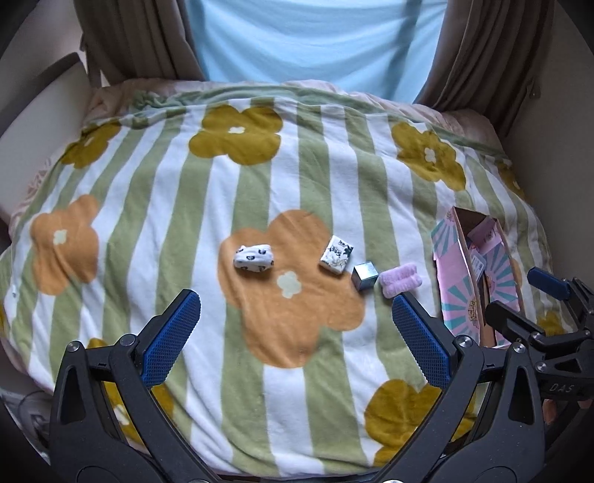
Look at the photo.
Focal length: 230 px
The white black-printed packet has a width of 5 cm.
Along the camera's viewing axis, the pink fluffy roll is 38 cm out.
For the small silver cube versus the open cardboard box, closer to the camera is the small silver cube.
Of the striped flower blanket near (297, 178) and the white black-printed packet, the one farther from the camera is the striped flower blanket.
